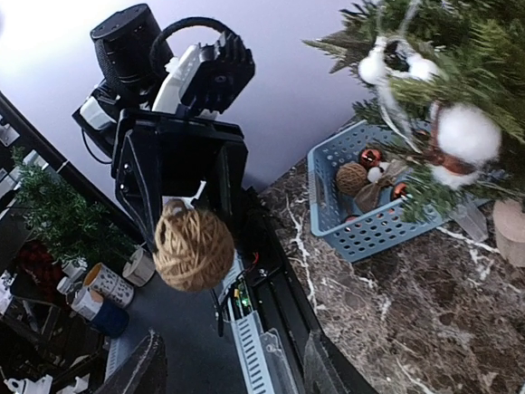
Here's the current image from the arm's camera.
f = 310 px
Q1. Viewing this photo on a small screen that starts at the top and scrolls down, which of the tree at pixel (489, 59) or the twine ball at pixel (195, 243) comes into view last?
a) the twine ball
b) the tree
A1. a

Q2. If you average the pixel positions of the tree and the twine ball, is the result to the right or left of the tree?
a) right
b) left
A2. b

Q3. If you traced a finger across the picture starting from its right side, would it hit the twine ball after the tree?
a) no
b) yes
A3. b

Q4. If a point cloud filter discards everything nearer than a cutoff distance, which of the twine ball or the tree could survive while the other is cut?
a) the twine ball
b) the tree
A4. a

Q5. Hit the basket at pixel (376, 231) from its right side, as seen in the image: would it move toward the picture's middle?
a) no
b) yes
A5. b

